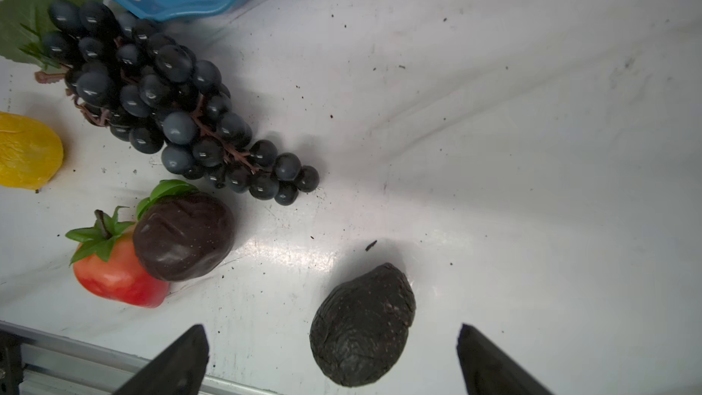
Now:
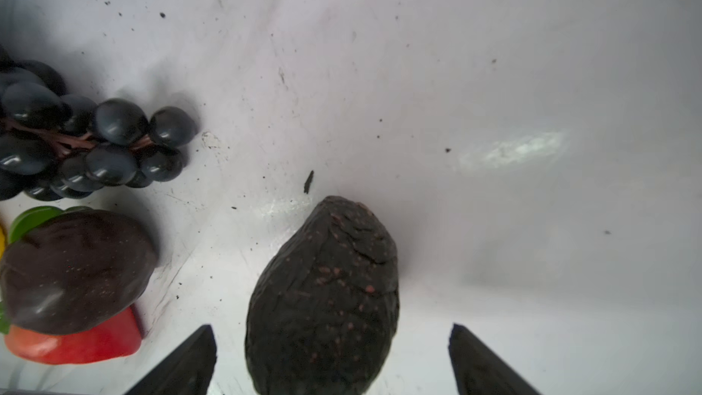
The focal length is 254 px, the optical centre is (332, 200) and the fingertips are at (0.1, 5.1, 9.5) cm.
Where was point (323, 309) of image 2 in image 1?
[384, 325]
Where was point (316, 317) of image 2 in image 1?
[379, 328]
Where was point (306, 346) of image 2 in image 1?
[373, 341]
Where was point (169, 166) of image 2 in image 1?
[290, 198]
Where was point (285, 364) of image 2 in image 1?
[359, 349]
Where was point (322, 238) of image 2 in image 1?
[392, 289]
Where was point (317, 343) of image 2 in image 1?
[377, 342]
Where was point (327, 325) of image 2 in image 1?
[384, 334]
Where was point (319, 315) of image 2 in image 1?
[381, 327]
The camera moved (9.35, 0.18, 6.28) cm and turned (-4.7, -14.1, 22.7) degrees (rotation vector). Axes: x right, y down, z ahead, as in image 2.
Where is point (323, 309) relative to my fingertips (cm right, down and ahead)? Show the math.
Same point in image 1: (384, 325)
Lens distortion: small
Corrected for the turn = (384, 325) rotated by (4.7, 14.1, -22.7) degrees = (495, 268)
Shift in x = 495 - 323 = 172 px
Pixels from centre = 495 - 332 = 163 px
Depth = (focal length × move right - pixels from centre × move ahead) / shift = (254 × 9.35 - 163 × 6.28) / 172 = (2374.9 - 1023.64) / 172 = 1351.26 / 172 = 7.9 cm
Right of the camera ≈ -0.3 cm
Down from the camera ≈ 3.1 cm
Offset = (right, down, depth) - fingertips = (-0.3, 3.1, 7.9) - (0.1, 5.1, 9.5) = (-0.4, -2.0, -1.6) cm
Between the fingers? no
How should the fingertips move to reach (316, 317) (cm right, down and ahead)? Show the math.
Same point in image 1: (379, 328)
Lens distortion: small
Corrected for the turn = (379, 328) rotated by (4.7, 14.1, -22.7) degrees = (490, 273)
Shift in x = 490 - 316 = 174 px
Pixels from centre = 490 - 332 = 158 px
Depth = (focal length × move right - pixels from centre × move ahead) / shift = (254 × 9.35 - 158 × 6.28) / 174 = (2374.9 - 992.24) / 174 = 1382.66 / 174 = 7.9 cm
Right of the camera ≈ -0.5 cm
Down from the camera ≈ 3.4 cm
Offset = (right, down, depth) - fingertips = (-0.5, 3.4, 7.9) - (0.1, 5.1, 9.5) = (-0.6, -1.7, -1.6) cm
Between the fingers? no
